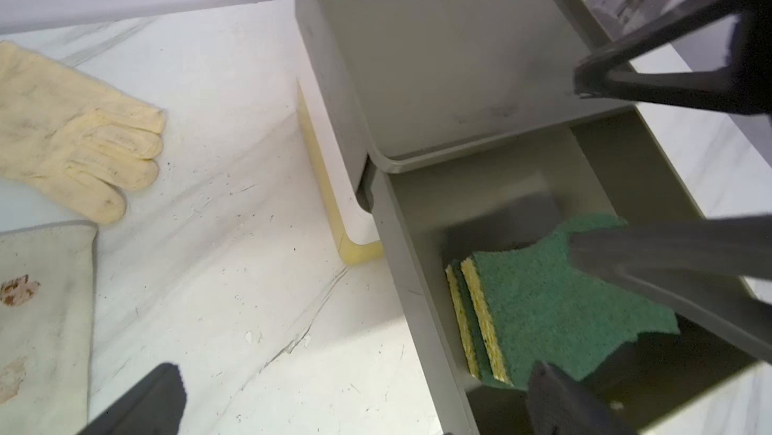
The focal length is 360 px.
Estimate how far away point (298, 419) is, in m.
0.319
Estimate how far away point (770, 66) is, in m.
0.147
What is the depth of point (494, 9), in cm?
26.2
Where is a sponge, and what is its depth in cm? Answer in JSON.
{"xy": [554, 315], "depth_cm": 19.2}
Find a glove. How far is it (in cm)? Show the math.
Position in the image: (28, 118)
Edges: (16, 180), (69, 68)
Size in the image = √((69 − 16)² + (180 − 68)²) = 124 px
Real size ≈ 13.7 cm
Distance = focal length × real size / size in the image = 360 × 13.7 / 124 = 39.8 cm
